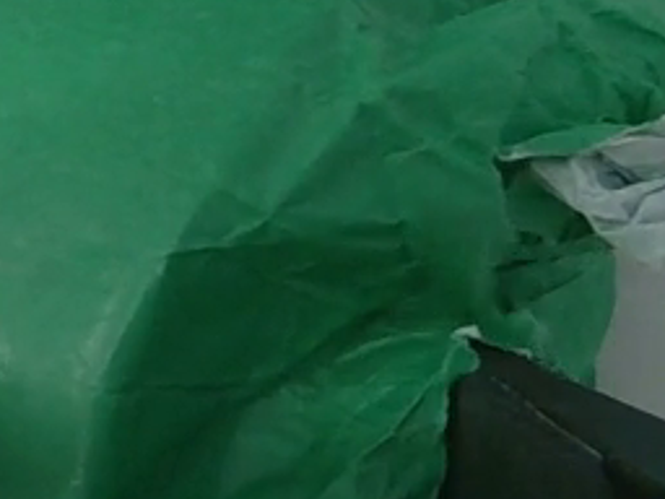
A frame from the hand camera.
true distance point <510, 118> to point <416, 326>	0.9 in
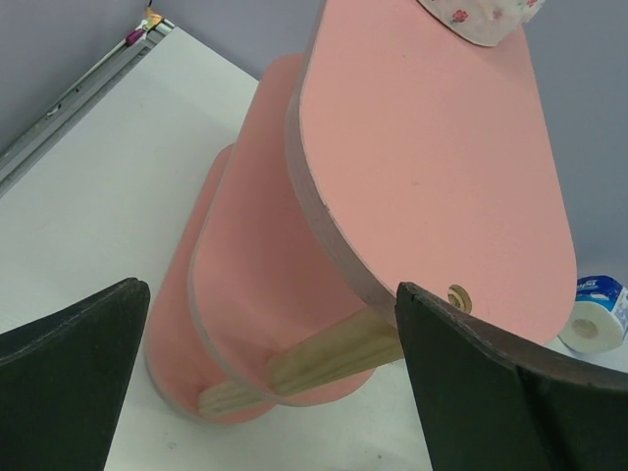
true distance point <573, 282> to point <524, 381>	7.4 in
